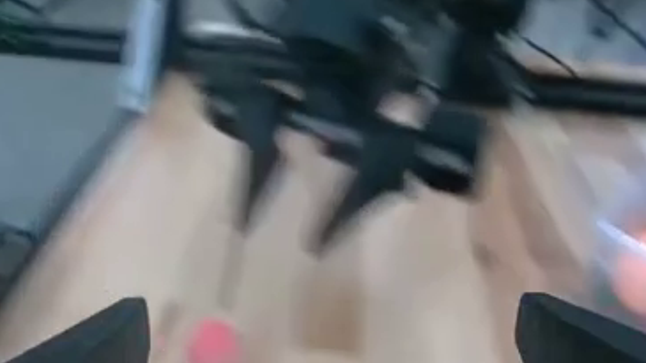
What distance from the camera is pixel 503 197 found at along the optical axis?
1.737ft

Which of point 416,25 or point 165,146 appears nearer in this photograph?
point 416,25

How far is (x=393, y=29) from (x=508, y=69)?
433 mm

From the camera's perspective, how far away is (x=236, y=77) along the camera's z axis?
35.8 centimetres

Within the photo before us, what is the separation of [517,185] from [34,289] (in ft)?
1.38

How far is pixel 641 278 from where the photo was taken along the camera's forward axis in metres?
0.35

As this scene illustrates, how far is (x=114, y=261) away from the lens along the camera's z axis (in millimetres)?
404

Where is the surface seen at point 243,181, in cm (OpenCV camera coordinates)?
(-4.7, 0.0, 33.7)

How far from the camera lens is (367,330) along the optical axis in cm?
37.6

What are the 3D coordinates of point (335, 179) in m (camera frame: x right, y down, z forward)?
(0.010, -0.001, 0.523)

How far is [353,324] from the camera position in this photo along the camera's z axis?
37.9cm

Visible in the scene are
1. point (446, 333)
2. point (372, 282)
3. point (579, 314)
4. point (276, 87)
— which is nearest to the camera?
point (579, 314)

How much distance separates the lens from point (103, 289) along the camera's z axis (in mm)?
379

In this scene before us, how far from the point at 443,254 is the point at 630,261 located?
5.35 inches

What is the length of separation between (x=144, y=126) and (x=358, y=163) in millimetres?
323

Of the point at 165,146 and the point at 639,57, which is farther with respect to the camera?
the point at 639,57

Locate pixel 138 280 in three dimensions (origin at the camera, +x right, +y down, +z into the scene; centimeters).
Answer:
(-12.9, 6.9, 39.1)

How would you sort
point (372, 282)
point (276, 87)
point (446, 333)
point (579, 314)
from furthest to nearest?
1. point (372, 282)
2. point (446, 333)
3. point (276, 87)
4. point (579, 314)

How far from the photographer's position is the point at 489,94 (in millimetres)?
672

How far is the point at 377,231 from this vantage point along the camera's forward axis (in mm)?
469

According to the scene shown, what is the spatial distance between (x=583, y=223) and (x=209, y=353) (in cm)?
34.6

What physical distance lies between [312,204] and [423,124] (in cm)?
19.0

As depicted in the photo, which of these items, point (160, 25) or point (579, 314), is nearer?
point (579, 314)
